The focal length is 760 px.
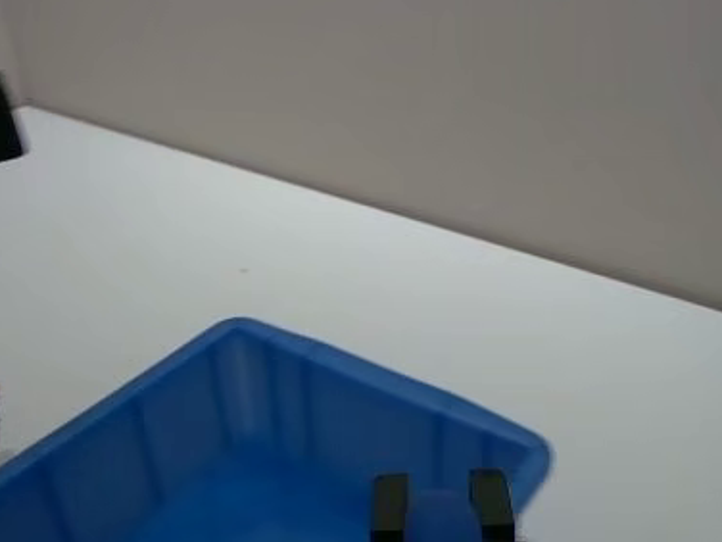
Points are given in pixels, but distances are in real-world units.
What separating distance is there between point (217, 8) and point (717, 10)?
0.416 metres

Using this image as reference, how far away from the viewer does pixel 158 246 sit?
1.962 ft

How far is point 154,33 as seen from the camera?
2.407ft

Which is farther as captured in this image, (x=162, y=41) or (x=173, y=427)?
(x=162, y=41)

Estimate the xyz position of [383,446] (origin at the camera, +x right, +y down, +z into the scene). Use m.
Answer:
(0.011, 0.082, 0.350)

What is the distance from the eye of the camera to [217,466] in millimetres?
388

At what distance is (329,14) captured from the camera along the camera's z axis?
0.608m

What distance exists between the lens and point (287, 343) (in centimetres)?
36.6

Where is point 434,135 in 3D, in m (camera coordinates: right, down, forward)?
(0.059, -0.107, 0.599)

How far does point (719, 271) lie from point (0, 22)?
0.763m

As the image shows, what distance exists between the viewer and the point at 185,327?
0.508 metres

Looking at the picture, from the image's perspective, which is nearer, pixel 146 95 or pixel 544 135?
pixel 544 135

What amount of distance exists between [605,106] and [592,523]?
0.928 feet

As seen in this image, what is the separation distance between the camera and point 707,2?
1.441 feet

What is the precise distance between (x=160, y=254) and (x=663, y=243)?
371 millimetres

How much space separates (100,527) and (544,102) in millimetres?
389

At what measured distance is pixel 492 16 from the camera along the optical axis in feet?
1.728

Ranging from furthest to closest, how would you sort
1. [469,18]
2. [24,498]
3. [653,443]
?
[469,18] > [653,443] > [24,498]

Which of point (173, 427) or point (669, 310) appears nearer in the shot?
point (173, 427)

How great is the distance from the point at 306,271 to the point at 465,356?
150 millimetres

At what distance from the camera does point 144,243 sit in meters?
0.604

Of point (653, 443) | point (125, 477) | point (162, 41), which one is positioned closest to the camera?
point (125, 477)

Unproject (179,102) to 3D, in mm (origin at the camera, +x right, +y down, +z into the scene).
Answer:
(-176, -163, 758)
